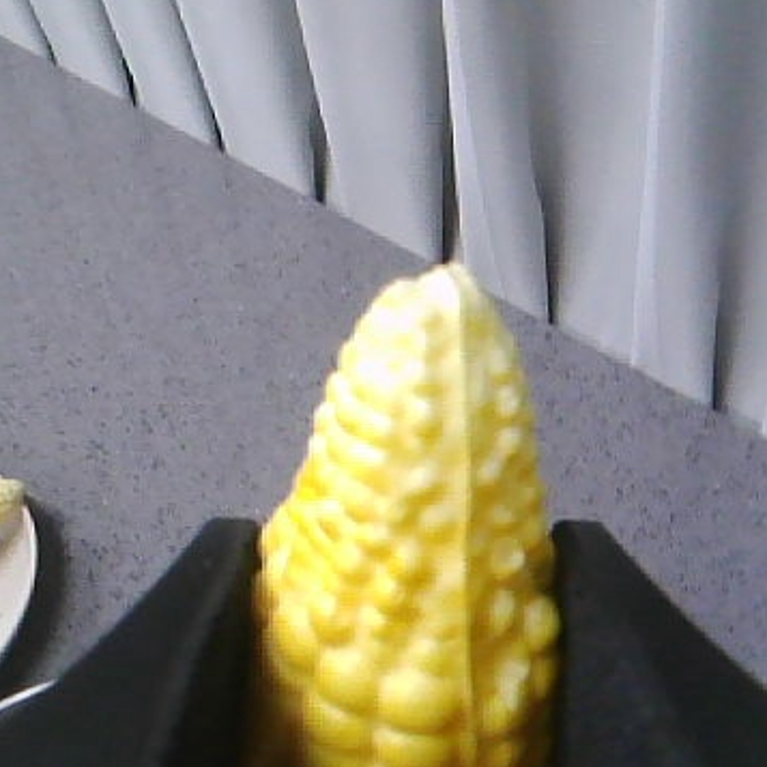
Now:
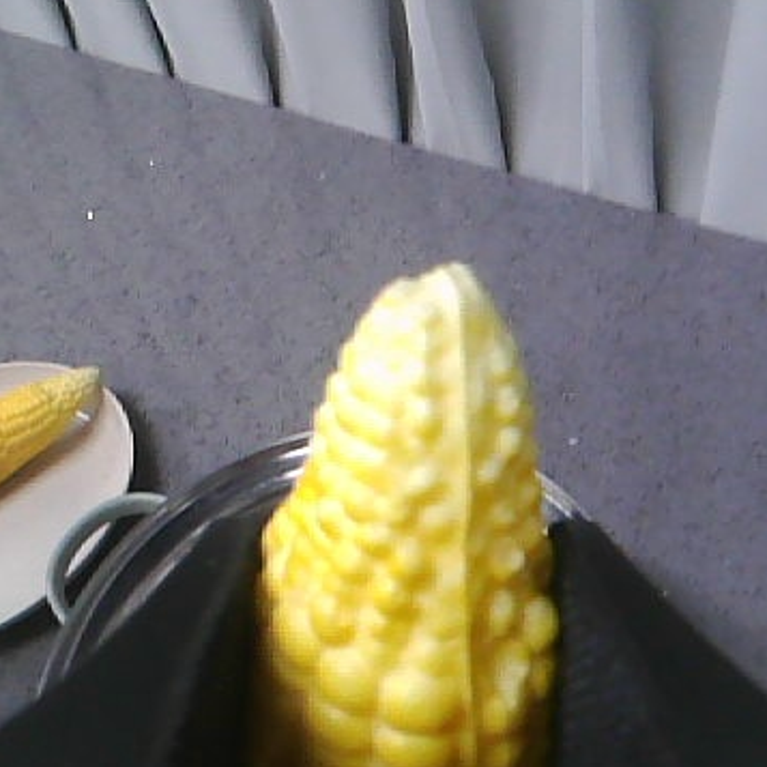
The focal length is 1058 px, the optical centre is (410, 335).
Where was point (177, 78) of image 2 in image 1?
[223, 152]
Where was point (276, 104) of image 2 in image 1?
[317, 199]
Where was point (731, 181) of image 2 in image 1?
out of view
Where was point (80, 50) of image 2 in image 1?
[135, 106]
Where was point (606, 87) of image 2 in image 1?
[665, 260]
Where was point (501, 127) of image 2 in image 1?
[548, 272]
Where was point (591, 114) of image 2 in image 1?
[645, 286]
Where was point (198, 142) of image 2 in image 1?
[222, 227]
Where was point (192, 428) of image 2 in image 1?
[113, 575]
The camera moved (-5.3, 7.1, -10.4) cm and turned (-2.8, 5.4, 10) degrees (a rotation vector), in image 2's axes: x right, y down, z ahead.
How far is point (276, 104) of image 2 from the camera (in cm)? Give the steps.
Same point in image 1: (317, 199)
Lens distortion: small
With the camera's turn undone = (317, 199) rotated by (2.8, -5.4, -10) degrees = (187, 171)
Shift in x = 187 - 276 = -89 px
Pixels from centre = 187 - 410 = -223 px
Depth = (focal length * move right - pixels from centre * move ahead) / shift = (1058 * (-5.3) - (-223) * (-10.4)) / (-89) = (-5607.4 - 2319.2) / (-89) = -7926.6 / (-89) = 89.1 cm
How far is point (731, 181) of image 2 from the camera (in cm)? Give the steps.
Same point in image 1: out of view, so can't triangulate
Depth ~ 66.3 cm
